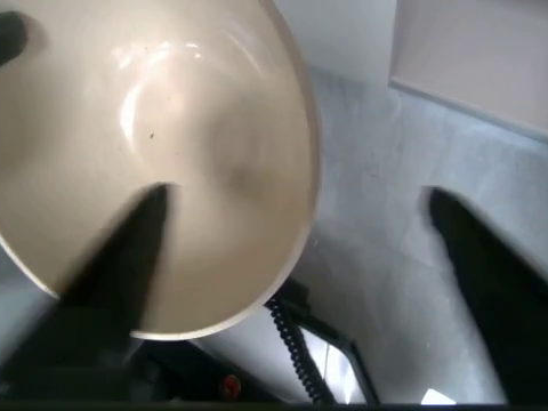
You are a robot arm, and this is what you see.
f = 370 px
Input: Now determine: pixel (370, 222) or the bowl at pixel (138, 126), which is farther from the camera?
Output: pixel (370, 222)
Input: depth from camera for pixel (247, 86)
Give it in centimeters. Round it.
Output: about 19 centimeters
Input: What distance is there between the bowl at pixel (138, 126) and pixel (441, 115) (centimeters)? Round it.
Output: about 62 centimeters
